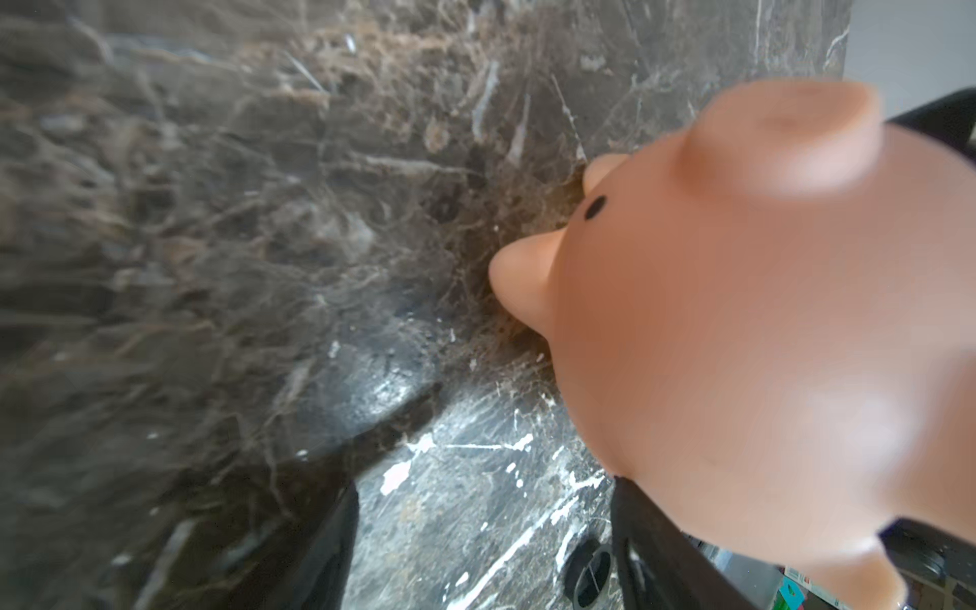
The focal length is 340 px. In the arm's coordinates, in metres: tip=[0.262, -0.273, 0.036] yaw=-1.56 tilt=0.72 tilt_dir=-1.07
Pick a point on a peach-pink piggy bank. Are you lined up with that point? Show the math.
Peach-pink piggy bank: at (747, 297)
Spot straight below the gripper: (437, 455)
Error right in the picture ~ 0.029 m
Error up in the picture ~ 0.055 m
Picture right, in the arm's axes = (cos(yaw), sin(yaw)) = (cos(-1.56), sin(-1.56)) = (0.011, -1.000)
Picture up, in the arm's axes = (-sin(yaw), cos(yaw)) = (1.000, 0.011)
Move = error right * picture right + error up * picture up = 0.029 * (0.011, -1.000) + 0.055 * (1.000, 0.011) = (0.055, -0.028) m
Target = tip + move = (0.262, -0.273) + (0.055, -0.028) = (0.317, -0.301) m
Length of the move = sqrt(0.055**2 + (-0.028)**2) = 0.062 m
Lined up (within 0.02 m)? 0.062 >= 0.02, so no
